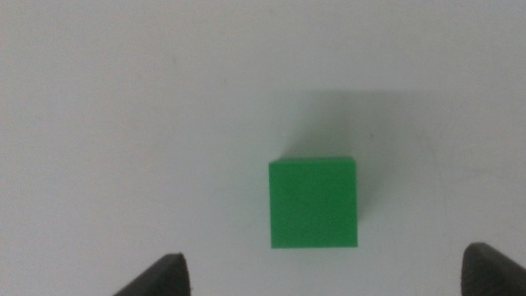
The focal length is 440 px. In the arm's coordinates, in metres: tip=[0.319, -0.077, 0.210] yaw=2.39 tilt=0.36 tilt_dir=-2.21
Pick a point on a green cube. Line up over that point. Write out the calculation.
Green cube: at (314, 201)
Going straight down, the gripper lands at: (336, 217)
Offset right in the image: about -0.012 m
Offset up in the image: about 0.010 m
Image right, in the arm's axes = (cos(yaw), sin(yaw)) = (cos(2.39), sin(2.39)) = (-0.731, 0.683)
Image up, in the arm's axes = (-sin(yaw), cos(yaw)) = (-0.683, -0.731)
Move = offset right * image right + offset up * image up = -0.012 * (-0.731, 0.683) + 0.010 * (-0.683, -0.731) = (0.002, -0.016) m
Goal = tip + move = (0.319, -0.077) + (0.002, -0.016) = (0.321, -0.093) m
Distance to move = sqrt(0.002^2 + (-0.016)^2) = 0.016 m
Lined up to begin with (within 0.02 m)? 0.016 < 0.02, so yes
